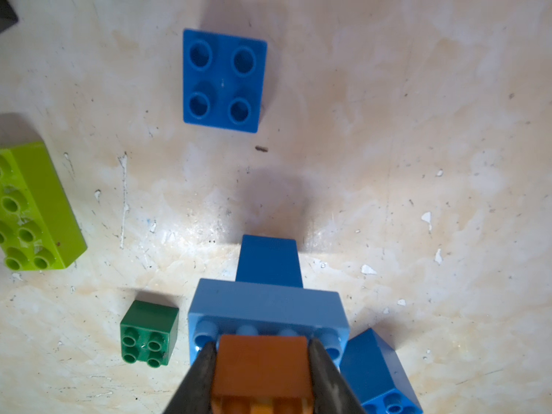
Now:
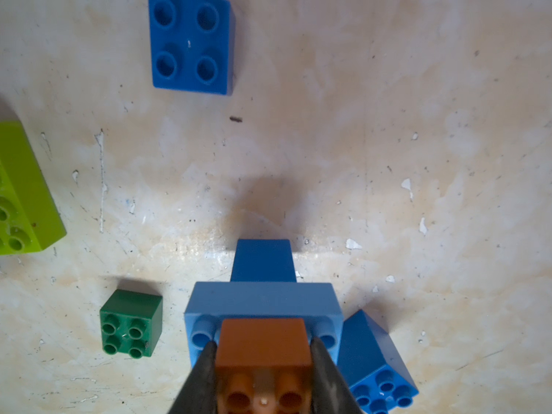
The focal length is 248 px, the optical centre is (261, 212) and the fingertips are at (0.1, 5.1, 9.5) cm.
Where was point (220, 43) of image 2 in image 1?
[255, 85]
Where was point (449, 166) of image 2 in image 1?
[471, 202]
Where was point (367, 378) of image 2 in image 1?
[375, 399]
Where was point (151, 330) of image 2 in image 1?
[168, 342]
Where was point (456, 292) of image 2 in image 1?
[464, 316]
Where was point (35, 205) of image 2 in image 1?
[58, 225]
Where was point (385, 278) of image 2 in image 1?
[396, 301]
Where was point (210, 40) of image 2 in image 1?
[245, 82]
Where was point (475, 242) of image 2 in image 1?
[488, 273]
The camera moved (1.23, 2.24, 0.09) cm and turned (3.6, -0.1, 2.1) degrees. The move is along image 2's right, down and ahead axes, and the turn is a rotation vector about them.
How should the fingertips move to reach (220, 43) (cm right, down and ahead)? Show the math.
In image 1: (255, 85)
Lens distortion: small
Corrected for the turn = (255, 85) rotated by (-3.6, 0.1, -2.1) degrees = (251, 104)
Parallax in y = 104 - 43 = 61 px
Pixels from centre = 104 - 212 = -108 px
Depth = (focal length * move down - pixels from centre * move ahead) / parallax = (248 * 2.24 - (-108) * 0.09) / 61 = (555.52 - (-9.72)) / 61 = 565.24 / 61 = 9.3 cm
Right of the camera ≈ -1.5 cm
Down from the camera ≈ -5.9 cm
Offset = (right, down, depth) - fingertips = (-1.5, -5.9, 9.3) - (0.1, 5.1, 9.5) = (-1.6, -11.0, -0.2) cm
Would the fingertips close on that exact spot? no
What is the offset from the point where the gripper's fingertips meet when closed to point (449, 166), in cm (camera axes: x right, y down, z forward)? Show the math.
In image 1: (471, 202)
Lens distortion: small
Corrected for the turn = (471, 202) rotated by (-3.6, 0.1, -2.1) degrees = (471, 210)
Parallax in y = 210 - 166 = 44 px
Pixels from centre = 210 - 212 = -2 px
Depth = (focal length * move down - pixels from centre * move ahead) / parallax = (248 * 2.24 - (-2) * 0.09) / 44 = (555.52 - (-0.18)) / 44 = 555.7 / 44 = 12.6 cm
Right of the camera = (x - centre x) * depth / focal length = (449 - 261) * 12.6 / 248 = 9.6 cm
Down from the camera = (y - centre y) * depth / focal length = (166 - 212) * 12.6 / 248 = -2.3 cm
Offset = (right, down, depth) - fingertips = (9.6, -2.3, 12.6) - (0.1, 5.1, 9.5) = (9.5, -7.4, 3.1) cm
Would the fingertips close on that exact spot? no
